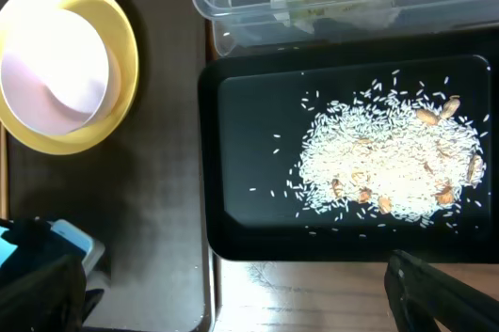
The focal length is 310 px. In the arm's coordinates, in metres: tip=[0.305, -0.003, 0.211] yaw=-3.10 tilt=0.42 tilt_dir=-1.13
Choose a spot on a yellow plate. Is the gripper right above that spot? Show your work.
Yellow plate: pixel (117, 28)
Going straight down, the gripper lands at: (267, 194)
Gap right in the image ~ -0.154 m
Gap up in the image ~ 0.170 m
Image right, in the arm's axes = (cos(yaw), sin(yaw)) = (cos(-3.10), sin(-3.10)) = (-0.999, -0.042)
Image up, in the arm's axes = (-sin(yaw), cos(yaw)) = (0.042, -0.999)
Move = gap right * image right + gap up * image up = -0.154 * (-0.999, -0.042) + 0.170 * (0.042, -0.999) = (0.161, -0.163) m
Goal = tip + move = (0.305, -0.003) + (0.161, -0.163) = (0.466, -0.166) m
Distance to move = sqrt(0.161**2 + (-0.163)**2) = 0.229 m
Lined up (within 0.02 m)? 0.229 >= 0.02, so no
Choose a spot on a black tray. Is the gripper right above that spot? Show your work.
Black tray: pixel (253, 87)
Going straight down, the gripper lands at: (267, 194)
Gap right in the image ~ -0.014 m
Gap up in the image ~ 0.107 m
Image right, in the arm's axes = (cos(yaw), sin(yaw)) = (cos(-3.10), sin(-3.10)) = (-0.999, -0.042)
Image up, in the arm's axes = (-sin(yaw), cos(yaw)) = (0.042, -0.999)
Move = gap right * image right + gap up * image up = -0.014 * (-0.999, -0.042) + 0.107 * (0.042, -0.999) = (0.018, -0.106) m
Goal = tip + move = (0.305, -0.003) + (0.018, -0.106) = (0.323, -0.109) m
Distance to move = sqrt(0.018**2 + (-0.106)**2) = 0.108 m
Lined up (within 0.02 m)? 0.108 >= 0.02, so no
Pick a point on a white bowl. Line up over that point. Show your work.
White bowl: pixel (58, 67)
Going straight down, the gripper lands at: (267, 194)
Gap right in the image ~ -0.231 m
Gap up in the image ~ 0.137 m
Image right, in the arm's axes = (cos(yaw), sin(yaw)) = (cos(-3.10), sin(-3.10)) = (-0.999, -0.042)
Image up, in the arm's axes = (-sin(yaw), cos(yaw)) = (0.042, -0.999)
Move = gap right * image right + gap up * image up = -0.231 * (-0.999, -0.042) + 0.137 * (0.042, -0.999) = (0.237, -0.127) m
Goal = tip + move = (0.305, -0.003) + (0.237, -0.127) = (0.542, -0.130) m
Distance to move = sqrt(0.237**2 + (-0.127)**2) = 0.269 m
Lined up before the move (within 0.02 m)? 0.269 >= 0.02, so no
